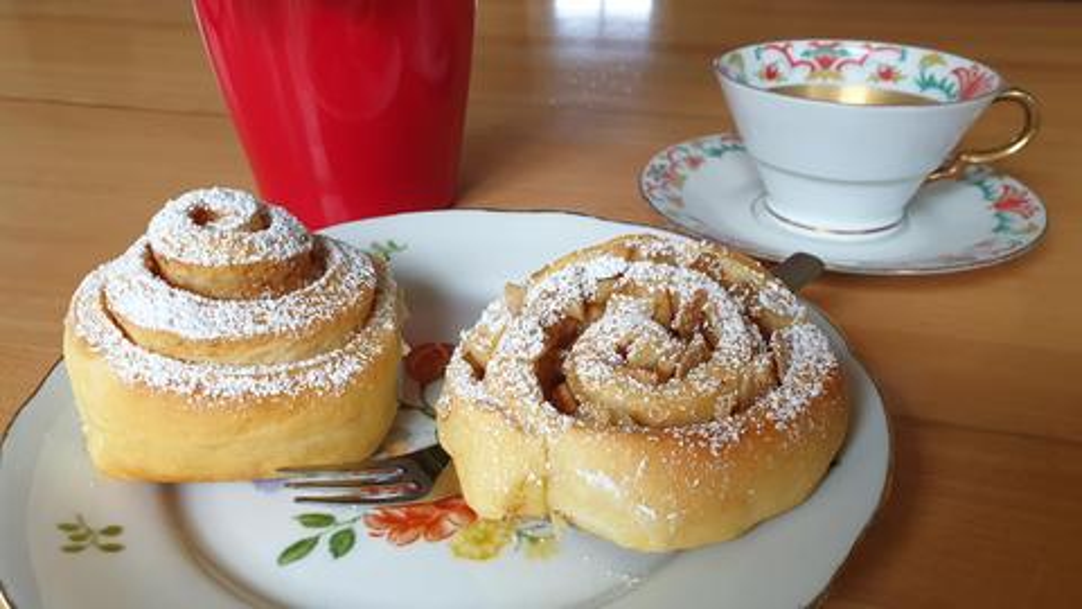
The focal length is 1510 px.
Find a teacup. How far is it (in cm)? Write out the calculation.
Position in the image: (857, 125)
Edge pixels: (738, 129), (1038, 122)
Size in pixels = √((1038 − 738)² + (129 − 122)²) = 300 px
True size ≈ 9.7 cm
Distance = focal length × true size ÷ size in pixels = 1510 × 9.7 ÷ 300 = 48.8 cm
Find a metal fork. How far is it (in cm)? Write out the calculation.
Position in the image: (436, 461)
Edge pixels: (300, 501), (819, 267)
Size in pixels = √((819 − 300)² + (501 − 267)²) = 569 px
True size ≈ 14.3 cm
Distance = focal length × true size ÷ size in pixels = 1510 × 14.3 ÷ 569 = 37.9 cm
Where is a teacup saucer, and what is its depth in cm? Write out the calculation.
Position in the image: (911, 246)
Edge pixels: (645, 192), (1038, 237)
Size in pixels = √((1038 − 645)² + (237 − 192)²) = 396 px
True size ≈ 13.3 cm
Distance = focal length × true size ÷ size in pixels = 1510 × 13.3 ÷ 396 = 50.7 cm
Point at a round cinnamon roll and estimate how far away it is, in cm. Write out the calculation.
Position in the image: (645, 398)
Edge pixels: (442, 402), (844, 393)
Size in pixels = √((844 − 442)² + (402 − 393)²) = 402 px
True size ≈ 9.7 cm
Distance = focal length × true size ÷ size in pixels = 1510 × 9.7 ÷ 402 = 36.4 cm
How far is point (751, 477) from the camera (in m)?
0.349
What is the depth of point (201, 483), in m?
0.380
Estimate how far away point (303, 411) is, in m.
0.375
